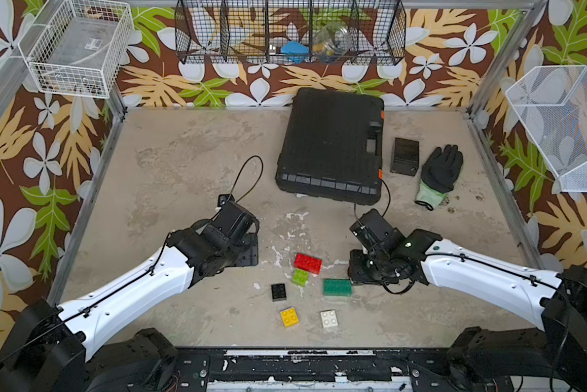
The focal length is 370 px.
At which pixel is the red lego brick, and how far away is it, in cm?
(309, 264), 88.4 cm
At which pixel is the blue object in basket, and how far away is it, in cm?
(295, 51), 96.2 cm
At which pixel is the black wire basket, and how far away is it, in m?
(247, 23), 0.977 m
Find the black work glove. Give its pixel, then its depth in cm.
(439, 172), 105.5 cm
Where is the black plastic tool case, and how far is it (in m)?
(331, 148), 1.030 m
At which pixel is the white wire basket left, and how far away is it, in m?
(77, 45), 0.867 m
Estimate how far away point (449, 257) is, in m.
0.57
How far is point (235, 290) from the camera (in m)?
0.87
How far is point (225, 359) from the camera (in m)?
0.78
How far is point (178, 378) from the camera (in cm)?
74.4
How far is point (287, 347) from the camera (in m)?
0.80
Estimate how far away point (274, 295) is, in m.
0.84
